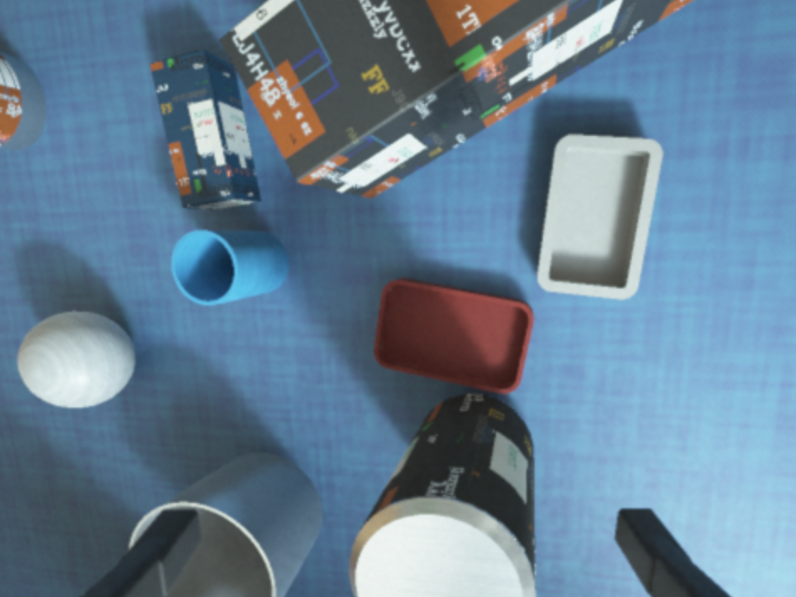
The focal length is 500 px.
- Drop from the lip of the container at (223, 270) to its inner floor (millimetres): 50 mm
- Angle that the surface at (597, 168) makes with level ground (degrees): 0°
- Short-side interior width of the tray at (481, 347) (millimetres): 44 mm
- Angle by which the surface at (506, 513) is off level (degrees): 90°
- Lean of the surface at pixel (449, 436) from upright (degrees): 0°
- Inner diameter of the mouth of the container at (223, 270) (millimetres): 32 mm
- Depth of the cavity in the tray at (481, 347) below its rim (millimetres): 11 mm
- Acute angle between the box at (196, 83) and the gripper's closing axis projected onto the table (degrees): 81°
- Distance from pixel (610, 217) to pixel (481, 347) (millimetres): 92 mm
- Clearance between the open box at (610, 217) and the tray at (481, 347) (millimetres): 12 mm
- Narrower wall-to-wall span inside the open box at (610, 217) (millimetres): 36 mm
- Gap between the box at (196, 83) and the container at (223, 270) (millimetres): 15 mm
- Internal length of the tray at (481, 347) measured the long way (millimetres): 76 mm
